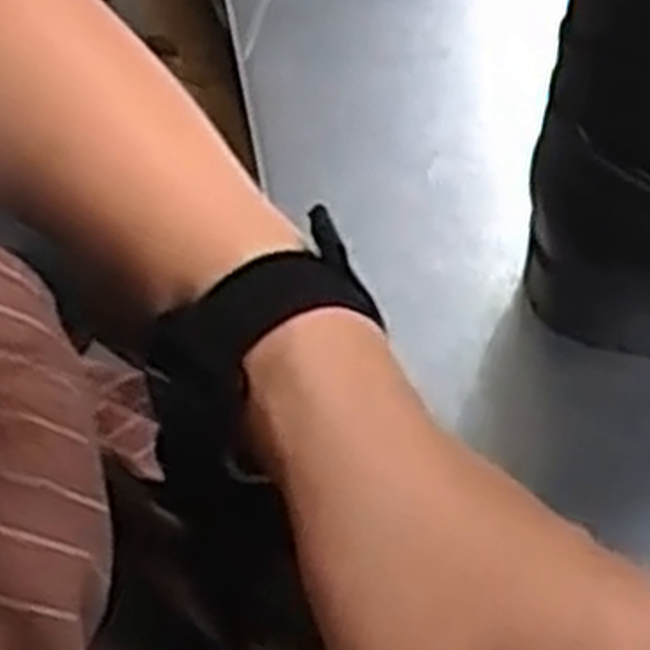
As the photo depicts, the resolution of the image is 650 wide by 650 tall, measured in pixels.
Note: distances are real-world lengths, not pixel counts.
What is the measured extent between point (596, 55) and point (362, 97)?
6.95 inches

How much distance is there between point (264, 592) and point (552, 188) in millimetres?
160

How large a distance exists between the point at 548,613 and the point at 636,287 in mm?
155

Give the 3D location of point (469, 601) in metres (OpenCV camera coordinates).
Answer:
(0.030, 0.057, 0.288)

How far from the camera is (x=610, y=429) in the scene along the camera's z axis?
0.451m

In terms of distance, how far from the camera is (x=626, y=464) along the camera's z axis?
0.449 metres

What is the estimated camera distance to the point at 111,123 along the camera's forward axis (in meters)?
0.381

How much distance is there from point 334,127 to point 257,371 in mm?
206

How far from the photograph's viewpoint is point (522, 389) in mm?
461

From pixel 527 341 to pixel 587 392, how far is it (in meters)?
0.026

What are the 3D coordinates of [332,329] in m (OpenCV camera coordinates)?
(0.002, 0.001, 0.331)

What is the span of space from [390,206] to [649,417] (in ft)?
0.382

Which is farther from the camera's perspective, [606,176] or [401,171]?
[401,171]

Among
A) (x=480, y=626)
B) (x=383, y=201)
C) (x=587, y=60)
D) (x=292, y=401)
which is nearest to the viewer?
(x=480, y=626)

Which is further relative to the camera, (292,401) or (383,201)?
(383,201)

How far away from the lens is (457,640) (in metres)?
0.287

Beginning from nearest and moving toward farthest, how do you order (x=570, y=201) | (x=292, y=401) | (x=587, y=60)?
(x=292, y=401), (x=587, y=60), (x=570, y=201)

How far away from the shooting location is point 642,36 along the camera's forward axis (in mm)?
344

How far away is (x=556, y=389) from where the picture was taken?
457 mm

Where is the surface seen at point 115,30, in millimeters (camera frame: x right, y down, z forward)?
(-63, -89, 417)

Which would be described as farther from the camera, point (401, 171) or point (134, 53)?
point (401, 171)

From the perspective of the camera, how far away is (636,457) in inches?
17.65

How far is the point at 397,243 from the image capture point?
0.472 metres
